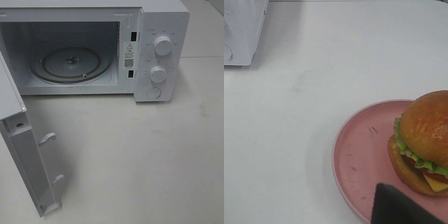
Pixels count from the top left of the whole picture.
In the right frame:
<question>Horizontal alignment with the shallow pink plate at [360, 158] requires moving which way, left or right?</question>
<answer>right</answer>
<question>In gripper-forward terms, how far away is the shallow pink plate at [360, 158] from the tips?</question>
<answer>~246 millimetres</answer>
